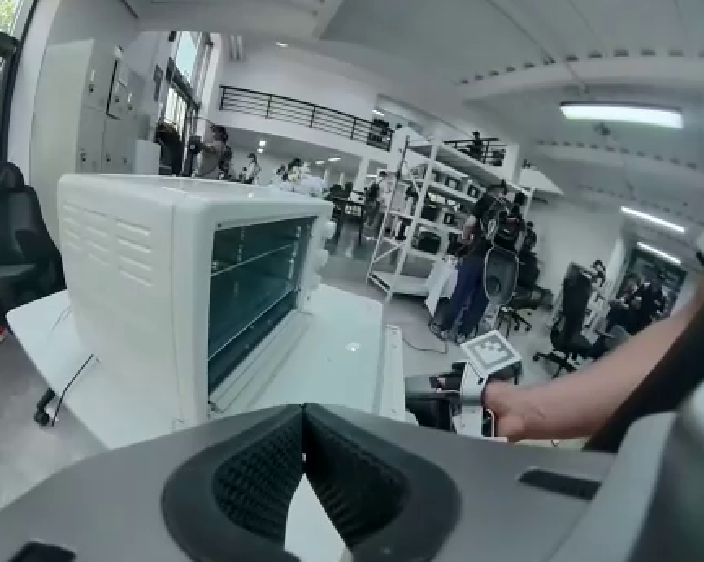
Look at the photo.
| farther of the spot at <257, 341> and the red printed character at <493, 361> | not visible |
